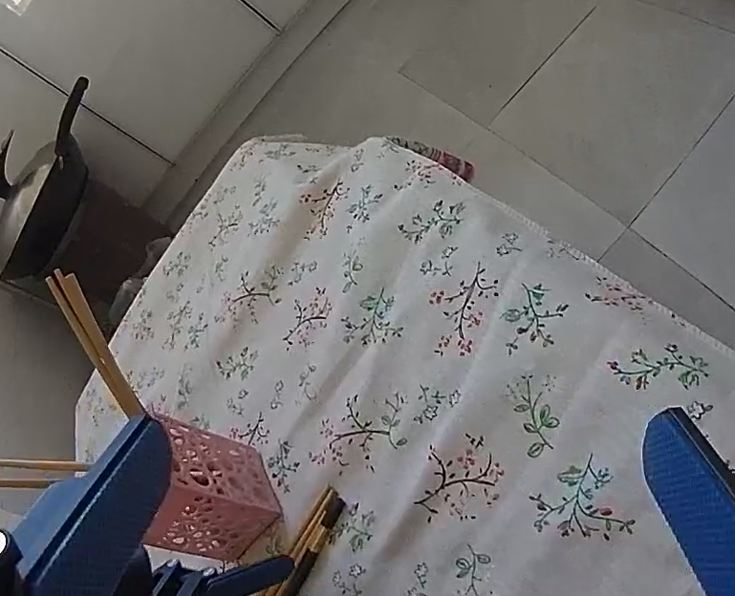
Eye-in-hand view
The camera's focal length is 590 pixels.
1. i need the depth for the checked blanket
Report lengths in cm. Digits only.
Not in frame
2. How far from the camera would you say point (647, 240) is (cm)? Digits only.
58.3
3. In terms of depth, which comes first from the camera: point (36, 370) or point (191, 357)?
point (191, 357)
